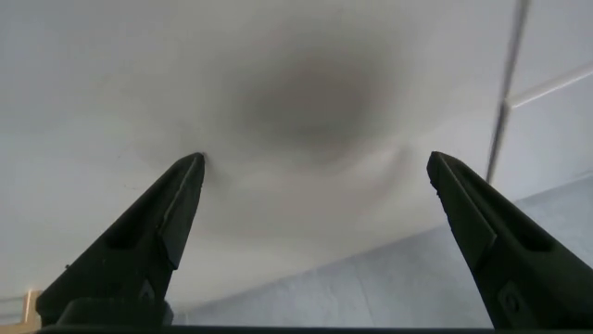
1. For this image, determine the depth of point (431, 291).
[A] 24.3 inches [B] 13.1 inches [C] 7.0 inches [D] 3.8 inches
A
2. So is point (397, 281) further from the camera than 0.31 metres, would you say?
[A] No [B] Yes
B
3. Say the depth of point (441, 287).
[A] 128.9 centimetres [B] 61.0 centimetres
B
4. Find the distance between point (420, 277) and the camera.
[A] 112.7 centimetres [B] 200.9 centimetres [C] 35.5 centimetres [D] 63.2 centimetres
D
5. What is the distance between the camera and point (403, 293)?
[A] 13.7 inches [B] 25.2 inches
B
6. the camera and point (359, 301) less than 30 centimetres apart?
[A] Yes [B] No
B
